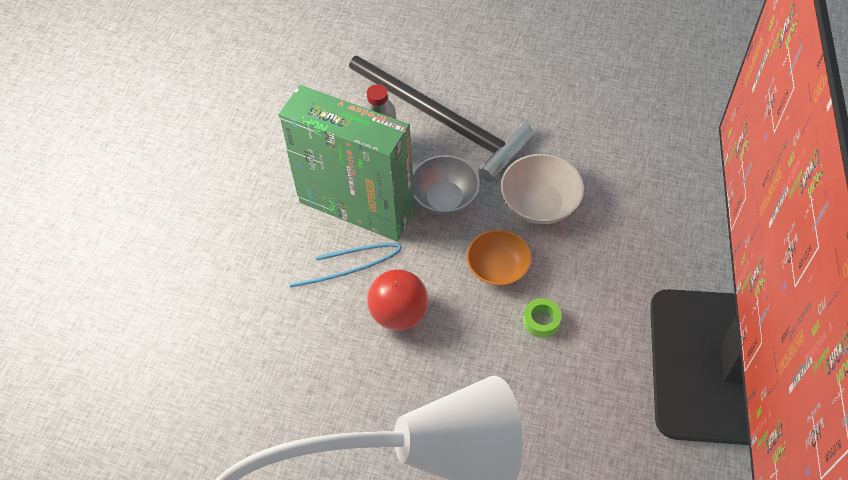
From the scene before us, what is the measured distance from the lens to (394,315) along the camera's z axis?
128.3cm

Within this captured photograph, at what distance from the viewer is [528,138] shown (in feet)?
4.90

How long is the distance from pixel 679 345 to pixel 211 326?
644 mm

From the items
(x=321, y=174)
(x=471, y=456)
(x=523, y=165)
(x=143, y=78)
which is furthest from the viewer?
(x=143, y=78)

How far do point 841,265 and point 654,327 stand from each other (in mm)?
487

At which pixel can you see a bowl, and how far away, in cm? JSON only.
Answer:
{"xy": [498, 257], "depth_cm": 139.3}

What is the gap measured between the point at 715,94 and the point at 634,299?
41.3 cm

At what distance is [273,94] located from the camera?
5.178ft

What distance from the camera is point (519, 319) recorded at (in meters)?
1.34

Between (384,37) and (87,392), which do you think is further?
(384,37)

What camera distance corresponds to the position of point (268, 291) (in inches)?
54.21

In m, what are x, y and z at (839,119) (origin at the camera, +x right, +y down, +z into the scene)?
(0.376, -0.109, 0.874)

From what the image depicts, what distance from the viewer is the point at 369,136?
1261 mm

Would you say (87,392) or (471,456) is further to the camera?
(87,392)

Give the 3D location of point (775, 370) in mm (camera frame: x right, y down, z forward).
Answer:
(370, 138, 1017)

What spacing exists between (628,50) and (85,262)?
0.93m

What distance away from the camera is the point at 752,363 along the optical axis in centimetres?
110.6

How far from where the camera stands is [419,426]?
2.714 feet
